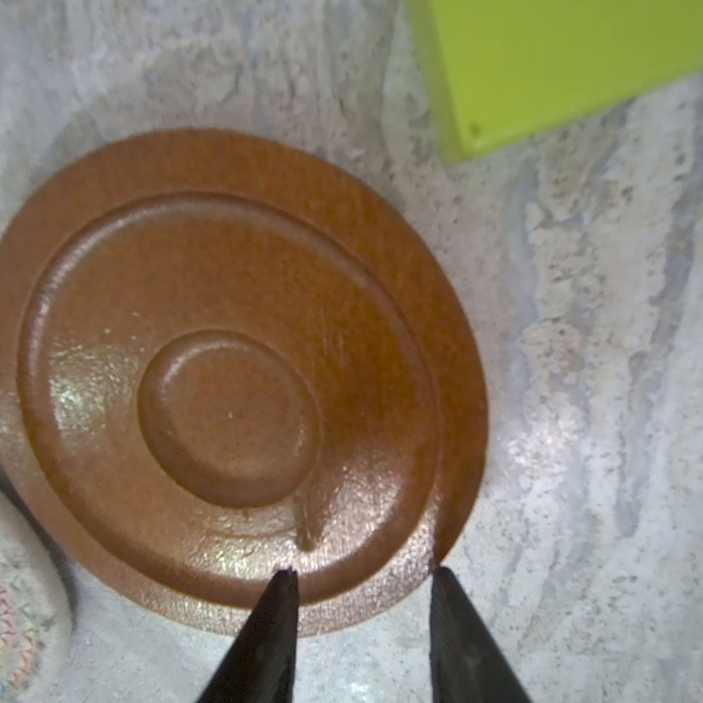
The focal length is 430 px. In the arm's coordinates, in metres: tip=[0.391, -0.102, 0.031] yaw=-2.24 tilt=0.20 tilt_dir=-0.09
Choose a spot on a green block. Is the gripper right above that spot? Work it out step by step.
Green block: at (573, 36)
Where the gripper would land: (364, 559)
Error right in the picture ≈ 0.025 m
Error up in the picture ≈ 0.092 m
Picture right, in the arm's axes = (cos(yaw), sin(yaw)) = (cos(-2.24), sin(-2.24)) = (-0.620, -0.784)
Picture up, in the arm's axes = (-sin(yaw), cos(yaw)) = (0.784, -0.620)
Move = error right × picture right + error up × picture up = 0.025 × (-0.620, -0.784) + 0.092 × (0.784, -0.620) = (0.057, -0.077) m
New position = tip + move = (0.391, -0.102) + (0.057, -0.077) = (0.448, -0.179) m
Distance to move = √(0.057² + (-0.077)²) = 0.096 m
Lined up (within 0.02 m)? 0.096 ≥ 0.02, so no
